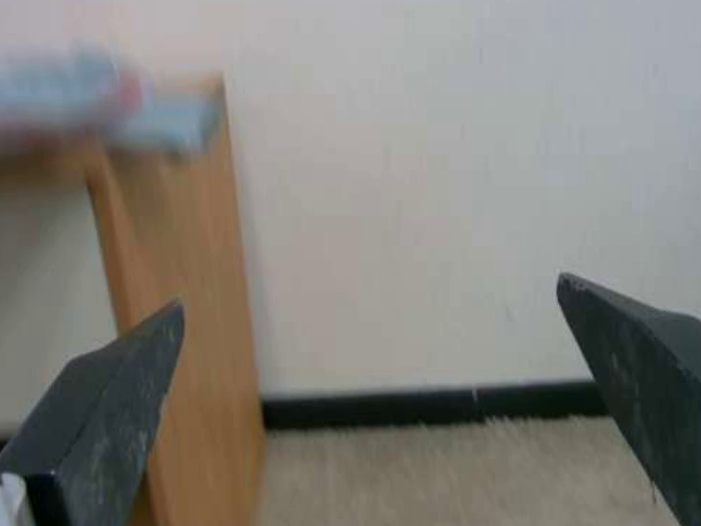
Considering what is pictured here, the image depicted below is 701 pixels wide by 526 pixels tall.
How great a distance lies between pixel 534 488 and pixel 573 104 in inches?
16.07

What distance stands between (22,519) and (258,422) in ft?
2.186

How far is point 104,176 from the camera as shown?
0.956 feet

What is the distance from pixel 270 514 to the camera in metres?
0.655

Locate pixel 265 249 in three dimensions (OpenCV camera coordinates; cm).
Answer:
(-12.6, -1.5, 68.0)

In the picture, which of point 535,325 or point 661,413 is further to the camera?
point 535,325

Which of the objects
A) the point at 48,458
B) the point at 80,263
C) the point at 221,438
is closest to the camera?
the point at 48,458

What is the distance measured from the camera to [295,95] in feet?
2.018

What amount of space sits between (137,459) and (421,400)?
2.303ft

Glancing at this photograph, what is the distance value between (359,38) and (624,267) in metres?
0.466

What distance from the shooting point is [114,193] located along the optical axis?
0.991ft

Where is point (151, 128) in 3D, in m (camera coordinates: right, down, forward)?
(-0.134, -0.068, 0.305)

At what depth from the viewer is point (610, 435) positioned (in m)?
0.750

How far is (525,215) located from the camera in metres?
0.671

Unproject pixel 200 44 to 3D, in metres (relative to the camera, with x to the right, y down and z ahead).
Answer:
(-0.195, -0.214, 0.593)

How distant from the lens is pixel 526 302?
28.10 inches

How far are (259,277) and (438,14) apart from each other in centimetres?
37.1

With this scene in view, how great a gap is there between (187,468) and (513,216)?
499 mm

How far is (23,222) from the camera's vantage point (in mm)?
300

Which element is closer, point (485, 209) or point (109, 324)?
point (109, 324)

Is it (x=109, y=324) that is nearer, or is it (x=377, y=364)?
(x=109, y=324)

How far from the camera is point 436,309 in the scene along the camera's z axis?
2.347 feet

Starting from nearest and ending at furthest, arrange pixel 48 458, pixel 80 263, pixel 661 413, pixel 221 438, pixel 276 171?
1. pixel 48 458
2. pixel 661 413
3. pixel 80 263
4. pixel 221 438
5. pixel 276 171
